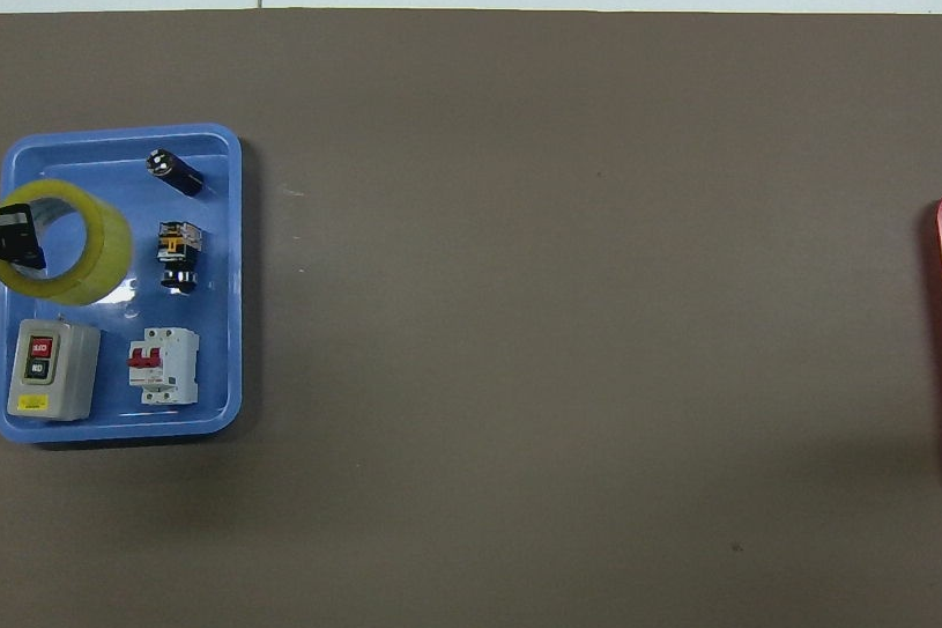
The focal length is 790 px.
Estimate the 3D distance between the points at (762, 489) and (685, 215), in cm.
30.8
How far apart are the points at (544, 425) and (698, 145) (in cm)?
35.3
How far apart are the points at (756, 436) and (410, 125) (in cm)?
51.2
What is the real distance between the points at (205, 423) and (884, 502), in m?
0.716
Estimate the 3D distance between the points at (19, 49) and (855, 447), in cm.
103.6
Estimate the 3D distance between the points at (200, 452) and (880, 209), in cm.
78.1
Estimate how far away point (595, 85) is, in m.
0.889
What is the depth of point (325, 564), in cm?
83.6
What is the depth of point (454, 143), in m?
0.883
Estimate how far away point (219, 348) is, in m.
0.845
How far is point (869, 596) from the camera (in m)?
0.829
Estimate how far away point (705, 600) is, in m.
0.830
